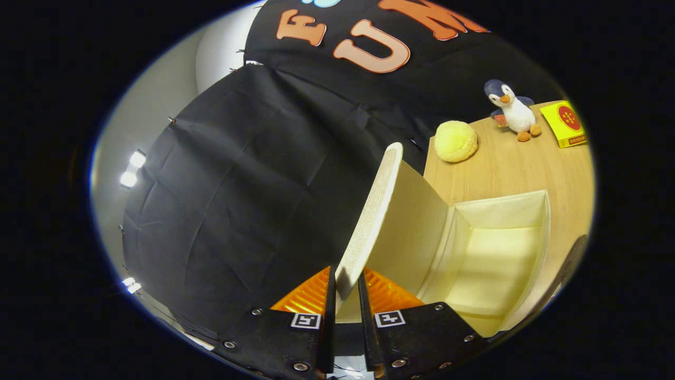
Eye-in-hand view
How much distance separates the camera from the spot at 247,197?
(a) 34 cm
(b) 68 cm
b
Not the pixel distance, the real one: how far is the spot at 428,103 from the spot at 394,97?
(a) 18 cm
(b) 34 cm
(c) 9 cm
a
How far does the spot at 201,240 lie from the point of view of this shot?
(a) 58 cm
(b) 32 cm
a
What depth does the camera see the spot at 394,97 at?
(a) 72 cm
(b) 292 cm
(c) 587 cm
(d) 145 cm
a
